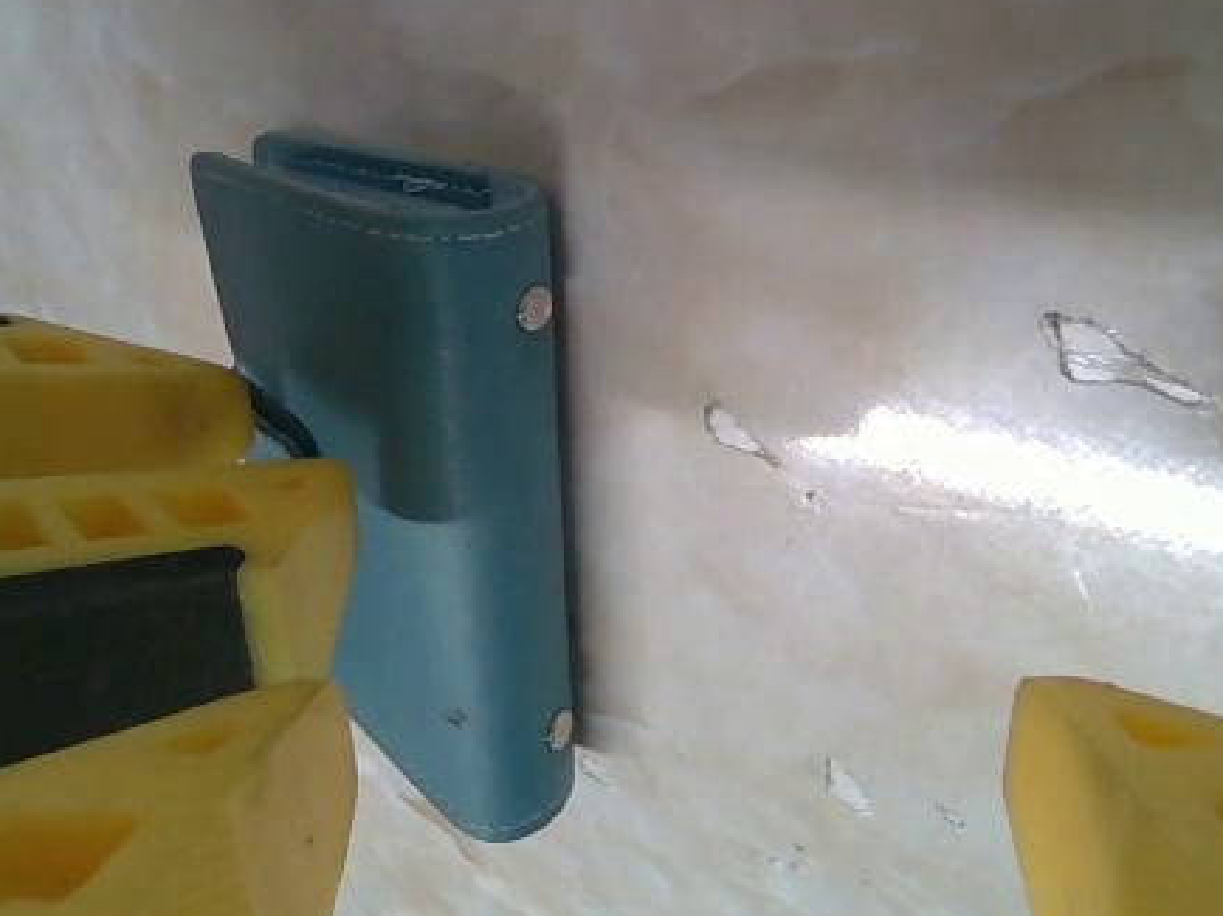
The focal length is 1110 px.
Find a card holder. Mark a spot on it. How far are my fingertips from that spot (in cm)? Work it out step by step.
Where the fingertips would meet: at (681, 732), depth ≈ 9.3 cm
Card holder: at (381, 280), depth ≈ 14.6 cm
Forward = object depth - fingertip depth = 14.6 - 9.3 = 5.3 cm
Right of the fingertips ≈ -3.9 cm
Down from the fingertips ≈ -4.0 cm
Straight-line distance = √(forward² + right² + down²) = √(5.3² + (-3.9)² + (-4.0)²) = 7.7 cm
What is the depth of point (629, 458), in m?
0.165
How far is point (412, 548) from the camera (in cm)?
16.3
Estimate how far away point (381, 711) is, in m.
0.191
